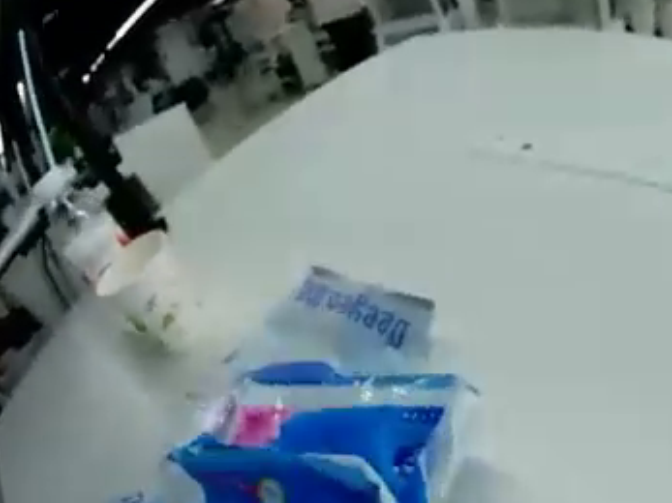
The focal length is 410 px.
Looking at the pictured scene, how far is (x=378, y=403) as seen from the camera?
0.136 m

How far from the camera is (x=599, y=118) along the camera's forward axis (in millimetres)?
348

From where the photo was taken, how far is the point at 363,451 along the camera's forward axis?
0.389 feet

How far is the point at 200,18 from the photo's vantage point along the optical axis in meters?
3.986

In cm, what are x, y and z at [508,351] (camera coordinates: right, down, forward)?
(9.0, 5.1, 19.6)

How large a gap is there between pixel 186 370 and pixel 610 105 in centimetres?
49.7

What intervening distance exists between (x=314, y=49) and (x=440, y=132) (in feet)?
12.117

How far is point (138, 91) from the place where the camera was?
4.169 m

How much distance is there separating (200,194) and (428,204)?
1.264 feet

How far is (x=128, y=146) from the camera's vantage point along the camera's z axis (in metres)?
1.802

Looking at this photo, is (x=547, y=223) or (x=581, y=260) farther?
(x=547, y=223)

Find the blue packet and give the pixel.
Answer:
(308,469)

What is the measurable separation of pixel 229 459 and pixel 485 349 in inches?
5.60

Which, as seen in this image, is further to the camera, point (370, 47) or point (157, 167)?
point (370, 47)

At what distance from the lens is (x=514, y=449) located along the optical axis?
0.155 m

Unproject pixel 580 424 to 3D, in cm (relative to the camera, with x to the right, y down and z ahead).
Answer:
(11.0, 7.6, 14.9)

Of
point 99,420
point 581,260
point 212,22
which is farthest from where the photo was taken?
point 212,22

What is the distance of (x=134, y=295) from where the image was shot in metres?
0.269
